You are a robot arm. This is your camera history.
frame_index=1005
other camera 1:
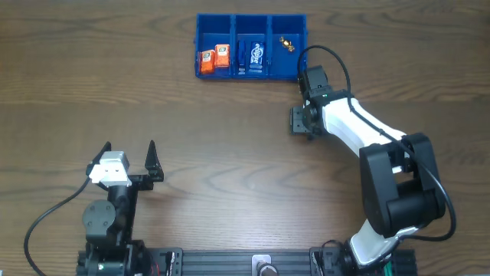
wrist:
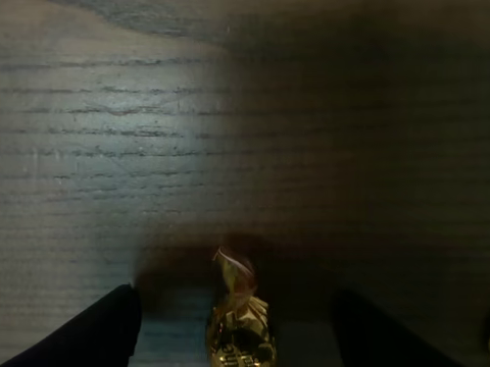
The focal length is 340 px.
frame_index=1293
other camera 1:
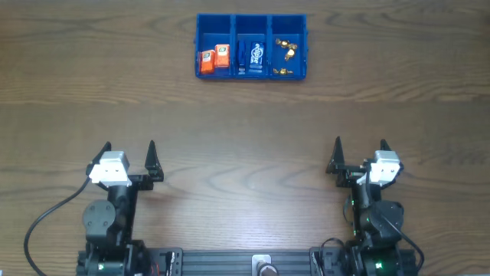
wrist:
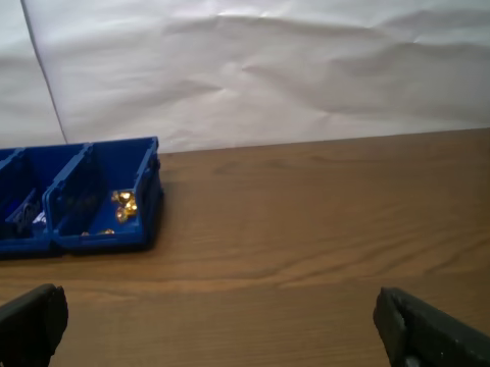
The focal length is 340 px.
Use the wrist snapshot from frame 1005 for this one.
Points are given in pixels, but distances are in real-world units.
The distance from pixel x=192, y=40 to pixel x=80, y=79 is 3.1 cm.
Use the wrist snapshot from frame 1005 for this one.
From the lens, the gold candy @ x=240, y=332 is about 8.4 cm away.
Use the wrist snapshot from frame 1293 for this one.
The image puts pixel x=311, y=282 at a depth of 33.1 cm.
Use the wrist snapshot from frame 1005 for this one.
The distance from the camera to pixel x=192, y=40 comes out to 8.4 cm.
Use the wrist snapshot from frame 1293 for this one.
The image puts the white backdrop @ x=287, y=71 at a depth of 56.5 cm.
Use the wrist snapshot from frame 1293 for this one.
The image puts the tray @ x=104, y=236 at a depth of 35.8 cm.
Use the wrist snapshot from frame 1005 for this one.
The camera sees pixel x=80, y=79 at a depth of 8.5 cm.
